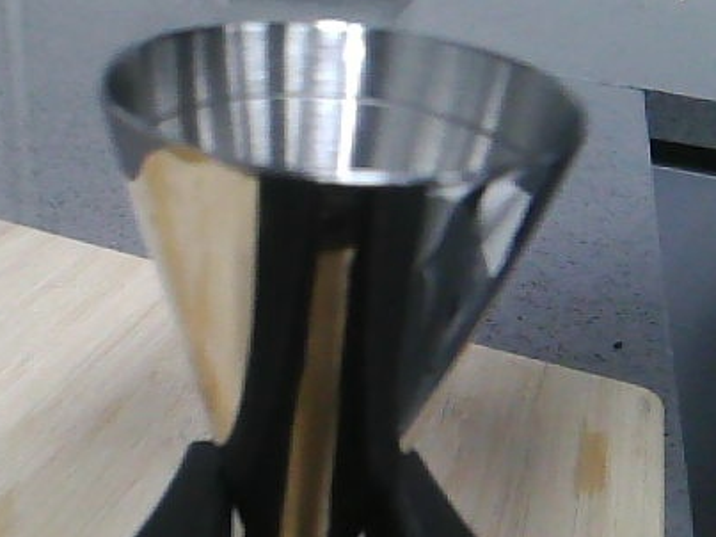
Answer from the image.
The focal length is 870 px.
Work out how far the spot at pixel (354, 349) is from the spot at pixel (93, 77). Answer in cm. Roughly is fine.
58 centimetres

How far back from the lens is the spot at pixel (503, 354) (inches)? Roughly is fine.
13 inches

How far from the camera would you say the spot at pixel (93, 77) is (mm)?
613 millimetres

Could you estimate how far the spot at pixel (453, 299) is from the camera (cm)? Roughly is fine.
8 centimetres

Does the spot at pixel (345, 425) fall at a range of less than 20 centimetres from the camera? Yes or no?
yes

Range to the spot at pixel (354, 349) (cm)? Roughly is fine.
8 centimetres

